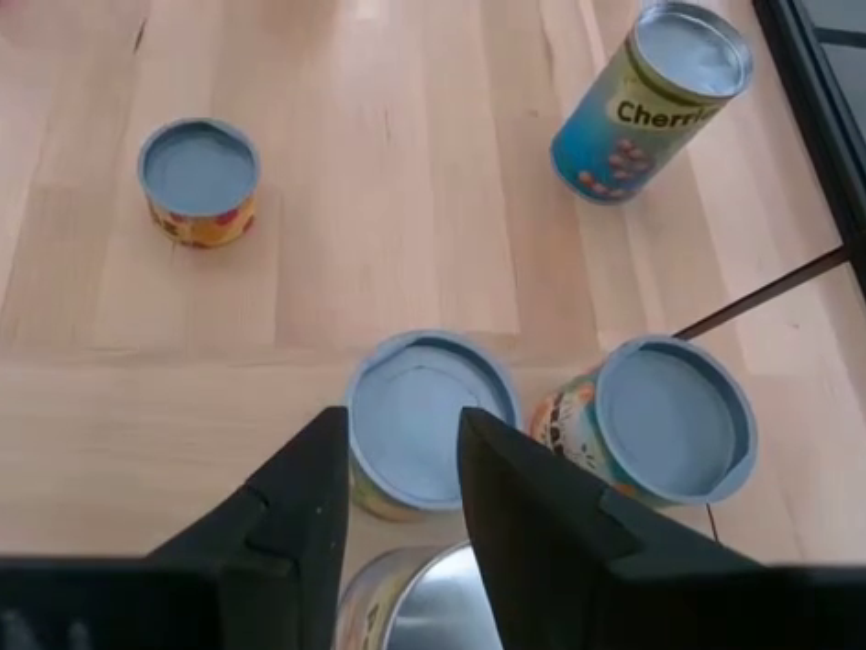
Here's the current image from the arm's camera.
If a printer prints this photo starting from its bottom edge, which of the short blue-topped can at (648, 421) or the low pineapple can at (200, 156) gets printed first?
The short blue-topped can
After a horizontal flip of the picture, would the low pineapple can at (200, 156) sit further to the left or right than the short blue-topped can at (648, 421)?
Right
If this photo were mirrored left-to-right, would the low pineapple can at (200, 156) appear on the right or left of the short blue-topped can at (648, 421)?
Right
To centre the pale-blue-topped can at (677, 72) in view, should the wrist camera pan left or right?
Right
